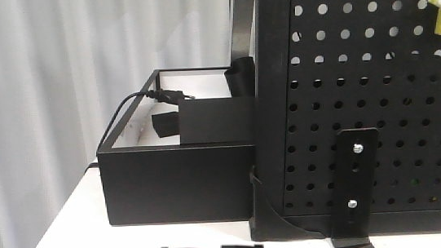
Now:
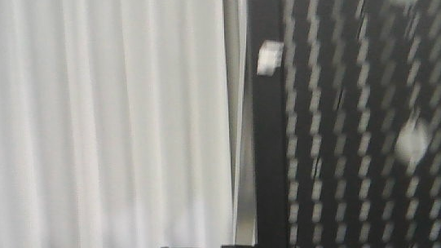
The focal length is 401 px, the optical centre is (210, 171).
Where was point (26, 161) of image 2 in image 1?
out of view
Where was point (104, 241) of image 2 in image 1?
[94, 57]
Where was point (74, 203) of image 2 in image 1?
[58, 16]
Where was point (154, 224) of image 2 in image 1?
[146, 40]
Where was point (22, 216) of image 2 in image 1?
[3, 30]
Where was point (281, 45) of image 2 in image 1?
out of view
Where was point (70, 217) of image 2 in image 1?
[55, 32]
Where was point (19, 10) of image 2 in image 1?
out of view
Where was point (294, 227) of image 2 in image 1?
out of view
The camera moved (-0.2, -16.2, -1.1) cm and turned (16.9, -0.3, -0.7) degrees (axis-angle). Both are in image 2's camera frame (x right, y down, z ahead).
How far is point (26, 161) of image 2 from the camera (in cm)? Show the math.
Same point in image 1: out of view, so can't triangulate
Depth ≈ 101.6 cm
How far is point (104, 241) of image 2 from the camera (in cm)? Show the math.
Same point in image 1: (94, 57)
Lens distortion: small
Without the rotation = (94, 57) rotated by (-16.9, 0.3, 0.7) degrees = (101, 177)
Shift in y = 177 - 241 = -64 px
Pixels from centre = 177 - 171 = 6 px
Depth = (focal length * move down - pixels from centre * move ahead) / shift = (401 * (-16.2) - 6 * (-1.1)) / (-64) = (-6496.2 - (-6.6)) / (-64) = -6489.6 / (-64) = 101.4 cm
